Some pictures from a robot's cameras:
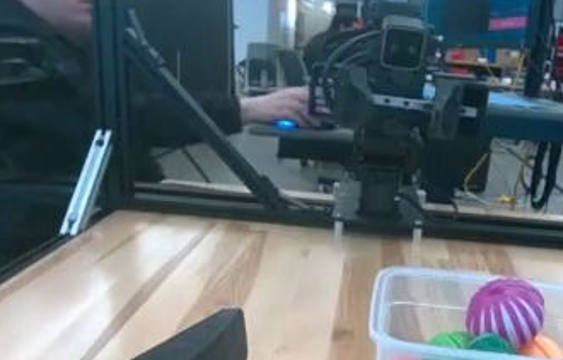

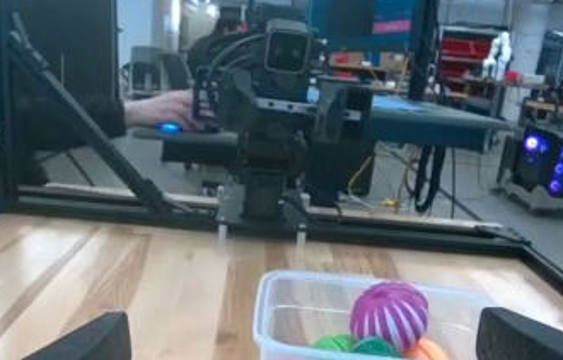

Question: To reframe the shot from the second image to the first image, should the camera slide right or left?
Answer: left

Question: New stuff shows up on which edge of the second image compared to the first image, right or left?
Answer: right

